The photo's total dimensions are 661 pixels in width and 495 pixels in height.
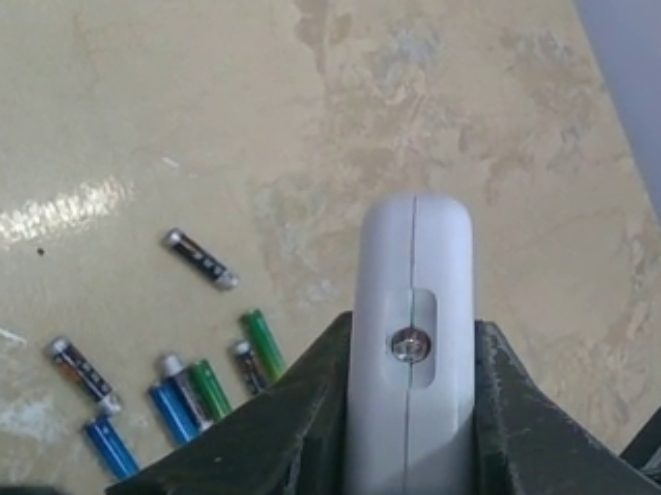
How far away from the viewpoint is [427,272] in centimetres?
11.1

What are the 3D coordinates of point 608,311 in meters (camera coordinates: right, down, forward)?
(0.224, 0.053, 0.632)

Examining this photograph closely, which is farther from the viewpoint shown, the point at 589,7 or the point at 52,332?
the point at 589,7

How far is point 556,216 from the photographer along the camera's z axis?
0.61 meters

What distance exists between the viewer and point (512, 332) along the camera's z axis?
56.1cm

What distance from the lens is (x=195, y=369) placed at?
41.3cm

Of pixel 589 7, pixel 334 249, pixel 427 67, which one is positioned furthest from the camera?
pixel 589 7

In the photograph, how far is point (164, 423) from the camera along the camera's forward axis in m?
0.41

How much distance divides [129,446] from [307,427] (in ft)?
1.06

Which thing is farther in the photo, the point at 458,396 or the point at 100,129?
the point at 100,129

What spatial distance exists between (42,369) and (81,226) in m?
0.07

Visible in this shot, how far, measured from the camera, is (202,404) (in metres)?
0.41

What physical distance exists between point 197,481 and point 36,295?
0.33 meters

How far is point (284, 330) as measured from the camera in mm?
455

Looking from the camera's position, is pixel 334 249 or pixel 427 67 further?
pixel 427 67

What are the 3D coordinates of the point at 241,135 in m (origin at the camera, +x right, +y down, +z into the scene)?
(-0.048, -0.063, 0.460)

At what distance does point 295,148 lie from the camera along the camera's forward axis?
0.48 m

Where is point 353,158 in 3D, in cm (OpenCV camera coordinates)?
(1.5, -5.5, 50.3)

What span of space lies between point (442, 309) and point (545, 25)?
59.9 cm

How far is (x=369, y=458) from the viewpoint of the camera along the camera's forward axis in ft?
0.34

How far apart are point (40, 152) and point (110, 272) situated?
0.210 ft

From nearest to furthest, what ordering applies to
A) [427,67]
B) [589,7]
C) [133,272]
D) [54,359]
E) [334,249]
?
[54,359]
[133,272]
[334,249]
[427,67]
[589,7]

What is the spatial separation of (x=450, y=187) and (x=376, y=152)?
6.6 cm
